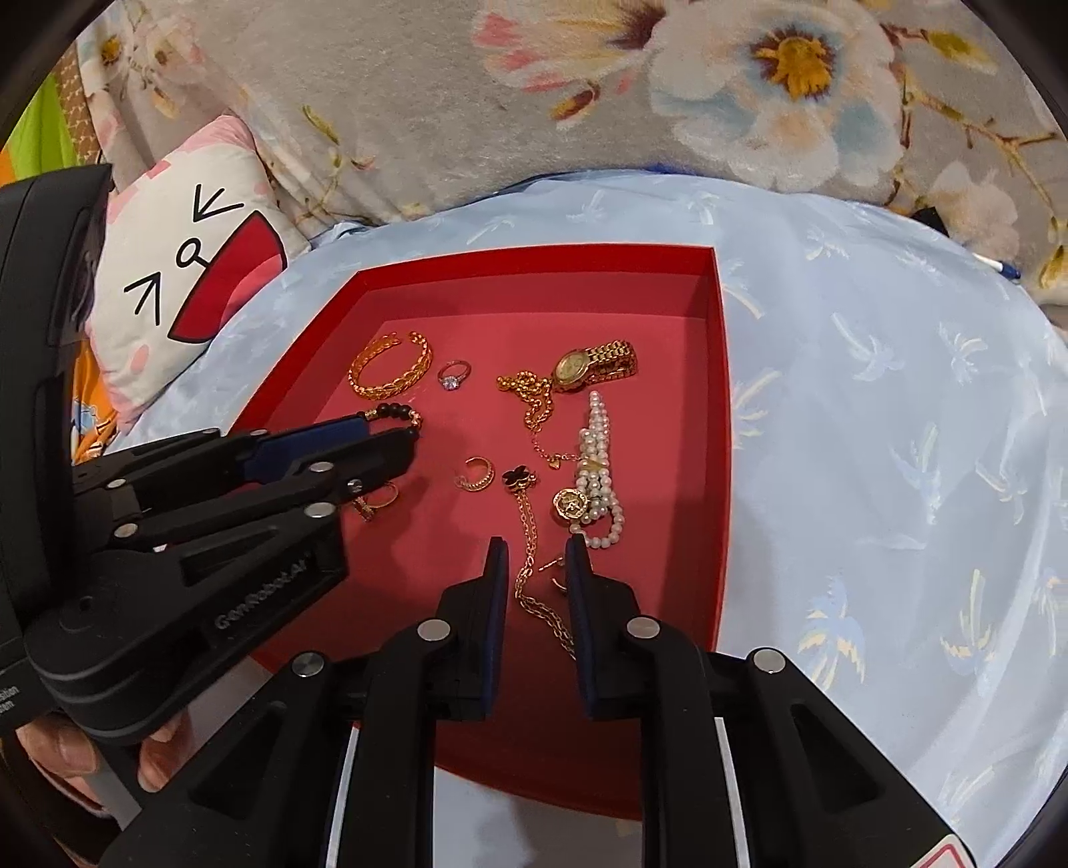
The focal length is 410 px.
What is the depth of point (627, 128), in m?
0.279
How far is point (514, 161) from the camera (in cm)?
34.6
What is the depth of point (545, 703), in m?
0.128
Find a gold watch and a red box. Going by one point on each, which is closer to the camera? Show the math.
Gold watch: pixel (613, 360), depth ≈ 19.7 cm
Red box: pixel (506, 312), depth ≈ 25.9 cm
Compare the depths: 19.7 < 25.9
Closer: gold watch
